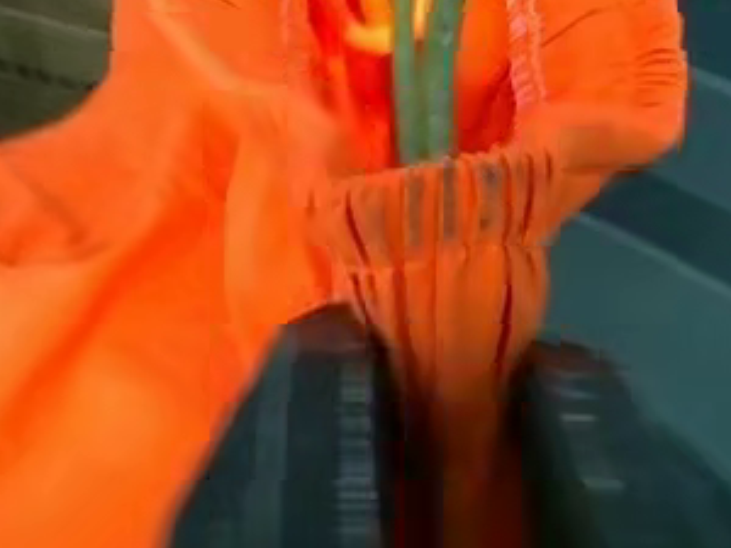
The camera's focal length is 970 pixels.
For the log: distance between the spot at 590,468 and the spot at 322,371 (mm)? about 22 millimetres
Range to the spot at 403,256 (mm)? about 79 millimetres
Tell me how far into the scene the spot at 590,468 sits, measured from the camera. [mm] about 68 millimetres
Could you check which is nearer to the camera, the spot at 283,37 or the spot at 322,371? the spot at 322,371
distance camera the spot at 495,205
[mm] about 78 millimetres
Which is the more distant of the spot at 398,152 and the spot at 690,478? the spot at 398,152
